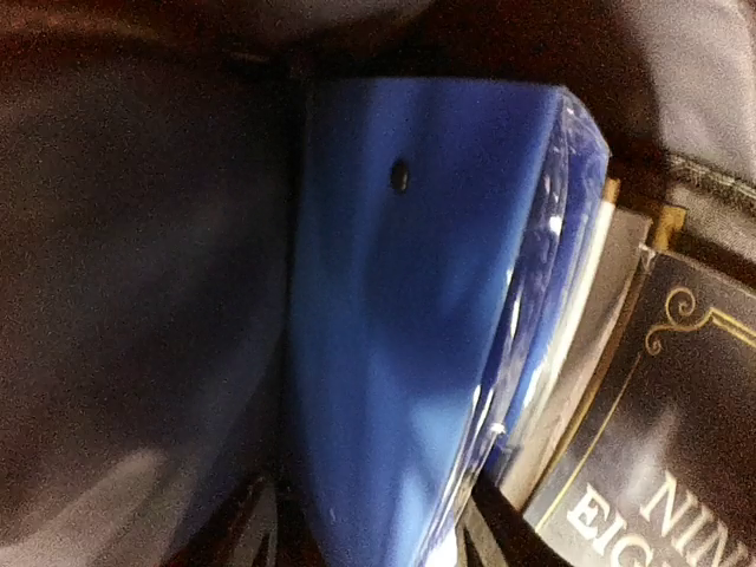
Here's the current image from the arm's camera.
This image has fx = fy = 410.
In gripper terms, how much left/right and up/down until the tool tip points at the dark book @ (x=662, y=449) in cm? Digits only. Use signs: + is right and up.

[7, 1]

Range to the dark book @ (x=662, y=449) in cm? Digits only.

8

